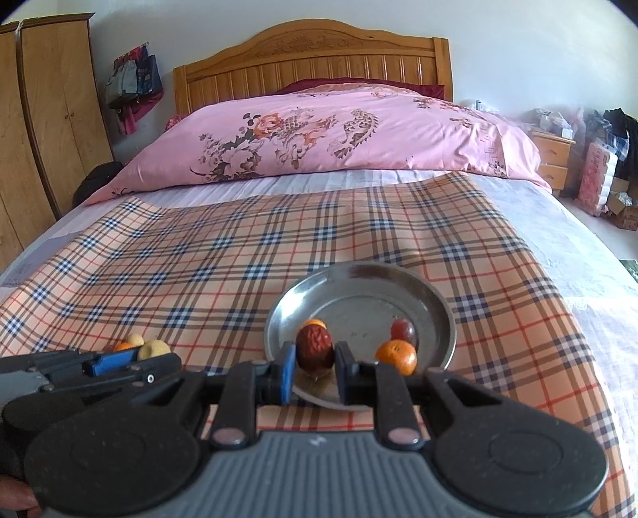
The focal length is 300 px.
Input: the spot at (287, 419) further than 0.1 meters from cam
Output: Yes.
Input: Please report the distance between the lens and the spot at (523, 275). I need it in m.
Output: 0.325 meters.
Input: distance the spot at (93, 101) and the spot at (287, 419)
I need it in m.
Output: 2.729 meters.
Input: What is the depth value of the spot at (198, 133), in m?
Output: 0.840 meters.
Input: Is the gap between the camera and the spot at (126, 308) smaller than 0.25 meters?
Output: No.
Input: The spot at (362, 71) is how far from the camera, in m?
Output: 1.581 meters.
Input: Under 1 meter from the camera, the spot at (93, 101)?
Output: No.
